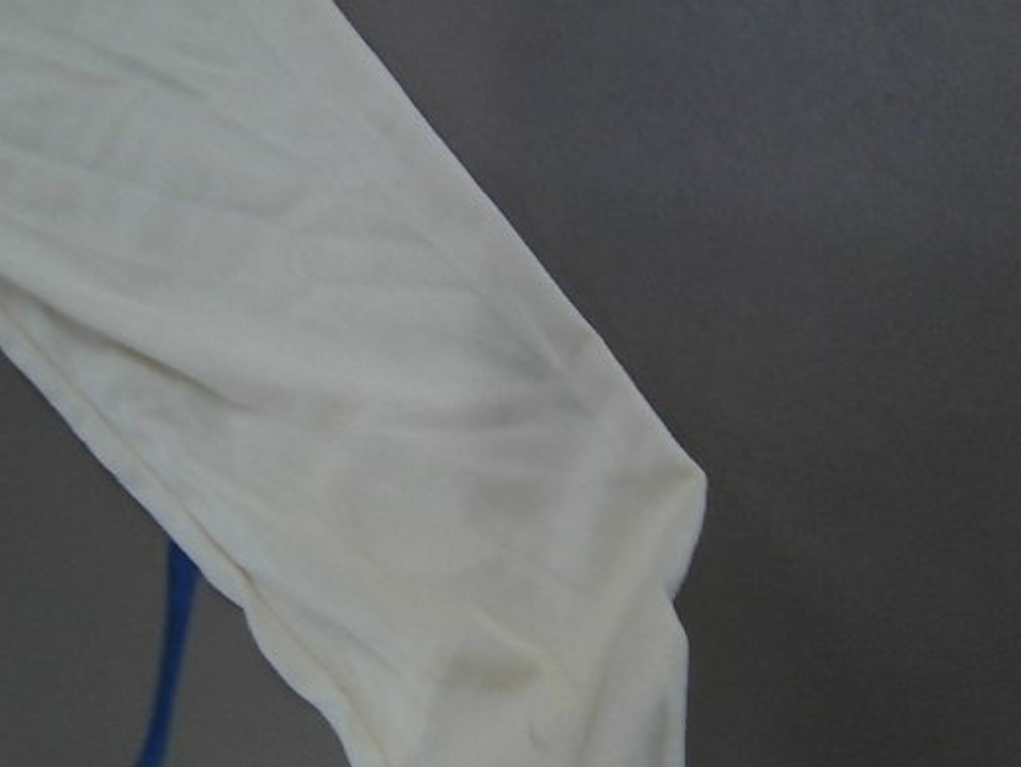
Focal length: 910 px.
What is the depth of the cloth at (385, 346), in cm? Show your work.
Physical size ≈ 13.2 cm
Endpoints: (157, 518), (522, 244)
Apparent size = √((522 - 157)² + (518 - 244)²) = 456 px
Depth = focal length · physical size / apparent size = 910 · 13.2 / 456 = 26.3 cm
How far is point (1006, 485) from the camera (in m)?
0.224
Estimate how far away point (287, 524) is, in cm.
25.7
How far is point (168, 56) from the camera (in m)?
0.270
